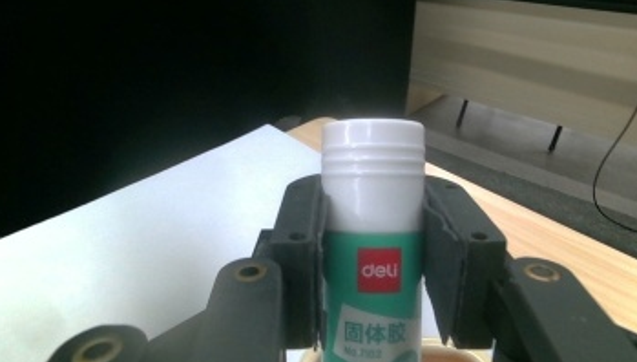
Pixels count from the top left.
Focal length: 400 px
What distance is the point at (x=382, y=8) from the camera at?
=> I'd say 110.2 centimeters.
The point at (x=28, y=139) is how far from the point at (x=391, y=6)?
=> About 92.5 centimeters apart.
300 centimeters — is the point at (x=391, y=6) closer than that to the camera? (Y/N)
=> Y
